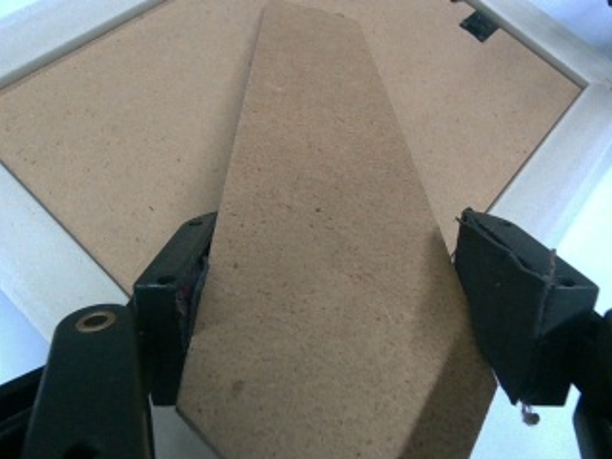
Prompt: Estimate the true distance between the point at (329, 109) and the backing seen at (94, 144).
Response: 8.6 cm

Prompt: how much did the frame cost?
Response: can't tell from the photo

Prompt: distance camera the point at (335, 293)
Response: 8.5 cm

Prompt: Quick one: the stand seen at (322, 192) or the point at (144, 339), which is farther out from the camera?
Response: The stand seen at (322, 192)

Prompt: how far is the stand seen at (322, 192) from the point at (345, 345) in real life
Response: 3.7 cm

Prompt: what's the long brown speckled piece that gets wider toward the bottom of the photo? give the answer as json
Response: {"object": "fold-out stand on the back of a picture frame"}

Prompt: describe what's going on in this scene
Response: a black gripper has its two fingers on either side of a brown fiberboard stand. behind it is the back of a picture frame, with a brown backing board and a pale border. the surface around the frame looks bright and whitish-blue.

